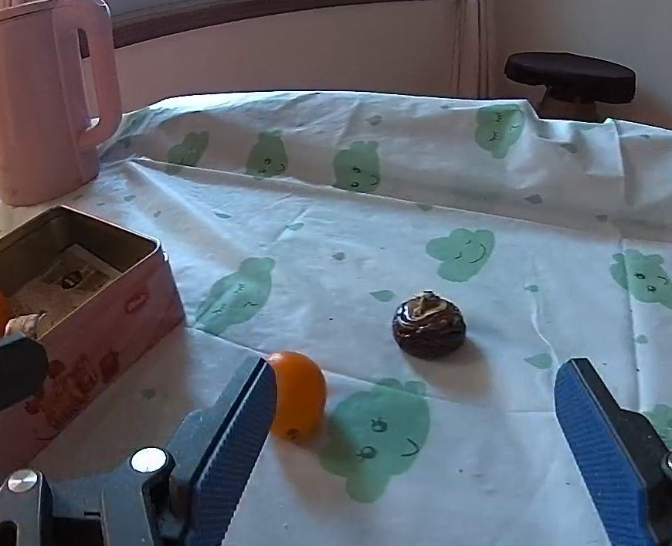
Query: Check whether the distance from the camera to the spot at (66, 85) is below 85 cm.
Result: Yes
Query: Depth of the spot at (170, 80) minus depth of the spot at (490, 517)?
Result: About 108.2 cm
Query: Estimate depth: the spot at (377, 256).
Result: About 31.1 cm
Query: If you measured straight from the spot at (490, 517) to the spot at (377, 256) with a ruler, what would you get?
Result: About 18.9 cm
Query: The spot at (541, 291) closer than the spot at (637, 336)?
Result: No
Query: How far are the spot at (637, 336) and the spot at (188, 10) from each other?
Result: About 138.9 cm
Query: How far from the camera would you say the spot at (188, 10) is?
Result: About 118.3 cm
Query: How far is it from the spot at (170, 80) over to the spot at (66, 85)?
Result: About 91.6 cm
